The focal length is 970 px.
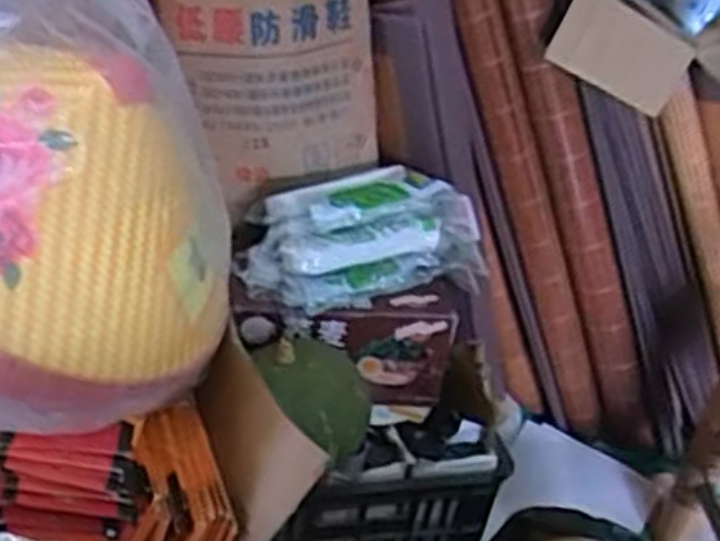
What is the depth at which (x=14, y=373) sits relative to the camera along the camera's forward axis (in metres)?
0.720

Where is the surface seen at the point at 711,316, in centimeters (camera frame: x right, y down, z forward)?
(53.0, 7.1, 151.0)

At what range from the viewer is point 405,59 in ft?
3.807

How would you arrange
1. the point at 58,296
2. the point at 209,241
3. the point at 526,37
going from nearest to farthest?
the point at 58,296 < the point at 209,241 < the point at 526,37

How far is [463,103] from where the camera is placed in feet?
4.090

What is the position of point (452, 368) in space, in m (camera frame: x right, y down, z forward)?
(0.114, 0.122, 1.207)

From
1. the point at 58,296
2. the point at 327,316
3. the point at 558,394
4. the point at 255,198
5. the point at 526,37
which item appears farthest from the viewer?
the point at 558,394

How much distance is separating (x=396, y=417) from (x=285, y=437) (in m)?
0.315

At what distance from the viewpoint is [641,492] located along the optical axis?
4.995ft

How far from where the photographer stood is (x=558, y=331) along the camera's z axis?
150.8cm

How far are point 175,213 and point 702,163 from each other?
838mm

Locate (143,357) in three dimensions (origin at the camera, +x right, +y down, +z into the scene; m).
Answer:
(-0.182, 0.073, 0.801)

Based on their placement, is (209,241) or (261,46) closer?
(209,241)

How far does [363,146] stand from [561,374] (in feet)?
1.931

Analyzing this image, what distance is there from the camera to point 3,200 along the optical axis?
2.410 feet

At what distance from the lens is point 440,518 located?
3.607 ft

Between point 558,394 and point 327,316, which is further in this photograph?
point 558,394

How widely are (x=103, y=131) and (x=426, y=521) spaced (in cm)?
58.3

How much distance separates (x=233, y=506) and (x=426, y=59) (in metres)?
0.577

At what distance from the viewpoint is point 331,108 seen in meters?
1.142

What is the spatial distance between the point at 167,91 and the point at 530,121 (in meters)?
0.642

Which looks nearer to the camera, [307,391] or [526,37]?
[307,391]

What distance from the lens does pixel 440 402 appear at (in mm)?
1209
